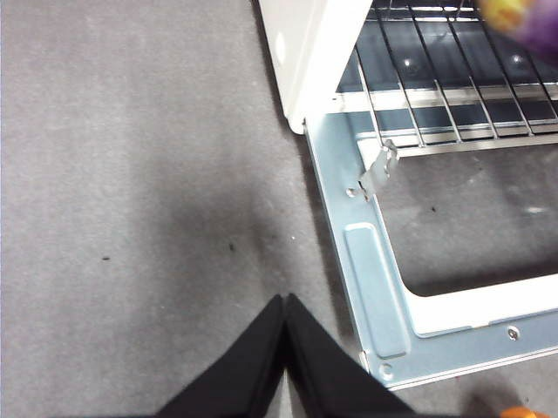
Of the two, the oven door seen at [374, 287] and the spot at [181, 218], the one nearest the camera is the oven door seen at [374, 287].
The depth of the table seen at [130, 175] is 260 millimeters.
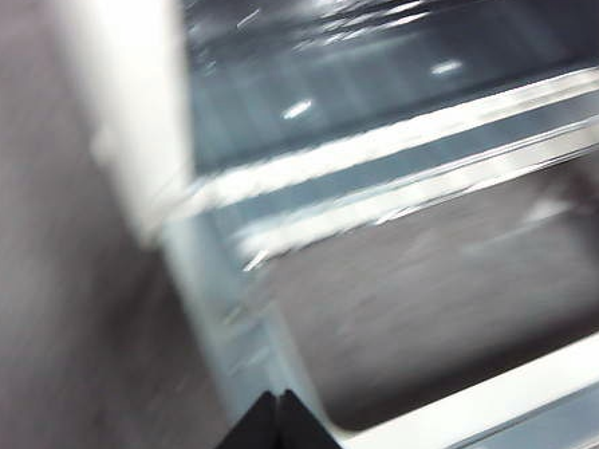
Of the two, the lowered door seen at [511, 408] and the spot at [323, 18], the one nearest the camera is the lowered door seen at [511, 408].
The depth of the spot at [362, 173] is 322 millimeters.
